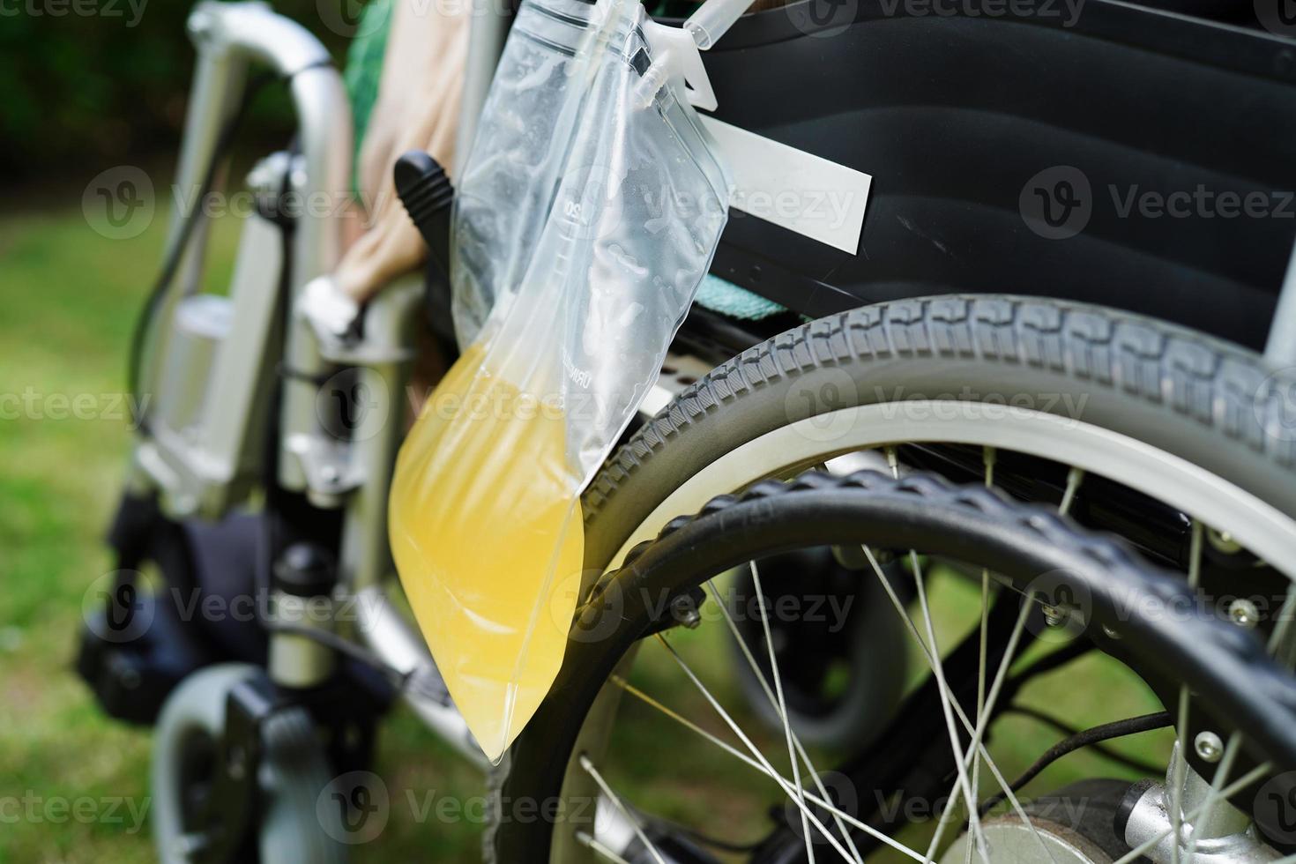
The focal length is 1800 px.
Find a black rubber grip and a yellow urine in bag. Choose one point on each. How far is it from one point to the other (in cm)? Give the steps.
Black rubber grip: at (427, 202), depth ~ 106.7 cm
Yellow urine in bag: at (490, 544), depth ~ 97.9 cm
Offset across the image ~ 20.2 cm
Depth offset = 106.7 - 97.9 = 8.8 cm
Total distance = sqrt(offset across the image**2 + depth offset**2) = sqrt(20.2**2 + 8.8**2) = 22.0 cm
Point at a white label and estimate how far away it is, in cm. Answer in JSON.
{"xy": [793, 187], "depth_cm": 96.1}
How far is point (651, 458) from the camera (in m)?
0.93
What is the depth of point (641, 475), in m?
0.94
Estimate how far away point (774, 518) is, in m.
0.85
